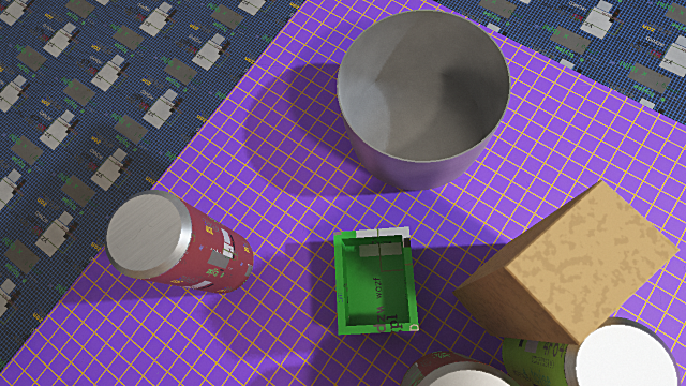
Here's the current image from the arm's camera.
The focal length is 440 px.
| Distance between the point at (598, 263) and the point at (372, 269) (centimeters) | 19.4 |
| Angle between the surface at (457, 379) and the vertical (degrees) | 90 |
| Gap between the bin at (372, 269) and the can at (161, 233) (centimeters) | 7.3 |
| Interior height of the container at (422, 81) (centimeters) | 7.7 |
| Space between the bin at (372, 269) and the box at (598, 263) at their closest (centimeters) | 3.2 |
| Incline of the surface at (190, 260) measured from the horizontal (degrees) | 90 |
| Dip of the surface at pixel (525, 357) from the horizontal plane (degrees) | 90 |
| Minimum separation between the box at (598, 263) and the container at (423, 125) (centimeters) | 6.5 |
